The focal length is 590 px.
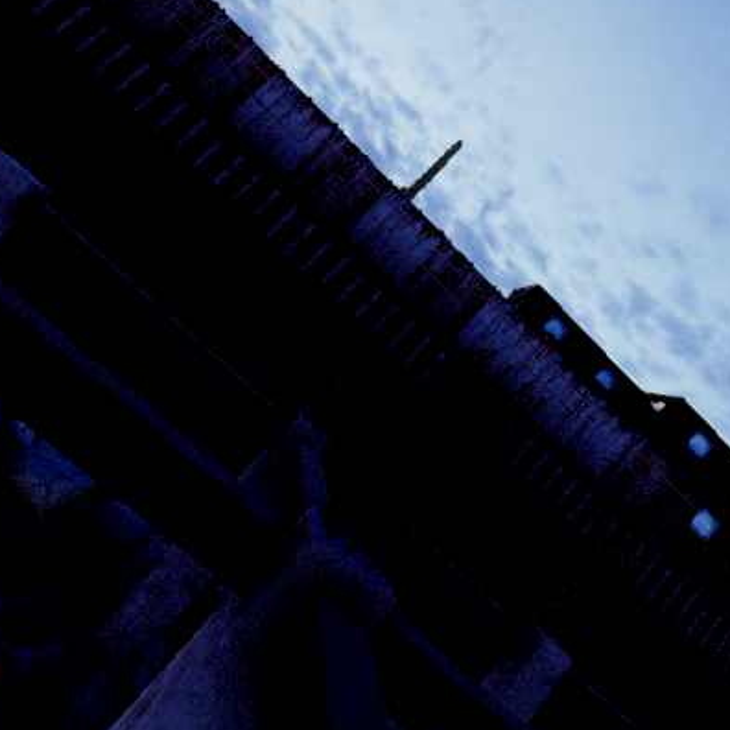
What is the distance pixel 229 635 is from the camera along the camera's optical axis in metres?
3.31

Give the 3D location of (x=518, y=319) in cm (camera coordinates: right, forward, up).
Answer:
(440, 1600, 131)

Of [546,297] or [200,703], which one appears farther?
[546,297]

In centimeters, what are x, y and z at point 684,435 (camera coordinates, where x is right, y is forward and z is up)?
(1132, 1953, -245)

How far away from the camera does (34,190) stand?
26.2 ft

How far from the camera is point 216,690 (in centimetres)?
332

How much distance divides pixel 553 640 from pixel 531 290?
47.6ft

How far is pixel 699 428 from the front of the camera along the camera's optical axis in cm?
1954

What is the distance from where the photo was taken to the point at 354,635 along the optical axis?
9.65 ft

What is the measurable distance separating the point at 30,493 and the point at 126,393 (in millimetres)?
6167

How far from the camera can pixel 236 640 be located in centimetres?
332

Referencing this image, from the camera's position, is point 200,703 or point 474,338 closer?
point 200,703

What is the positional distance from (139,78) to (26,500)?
8.40 m

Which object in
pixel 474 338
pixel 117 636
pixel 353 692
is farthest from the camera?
pixel 474 338

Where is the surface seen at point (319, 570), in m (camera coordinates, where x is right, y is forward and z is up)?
(-0.21, 3.35, -1.10)

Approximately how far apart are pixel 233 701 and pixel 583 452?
14866 millimetres

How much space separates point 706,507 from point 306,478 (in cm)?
1609

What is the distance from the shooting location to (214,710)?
131 inches

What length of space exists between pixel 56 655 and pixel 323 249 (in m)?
8.25

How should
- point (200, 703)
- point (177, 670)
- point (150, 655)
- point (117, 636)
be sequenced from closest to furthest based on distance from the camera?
point (200, 703) → point (177, 670) → point (117, 636) → point (150, 655)

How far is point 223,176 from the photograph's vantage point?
494 inches

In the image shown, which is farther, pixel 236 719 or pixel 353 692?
pixel 236 719

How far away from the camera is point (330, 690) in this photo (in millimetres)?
2233
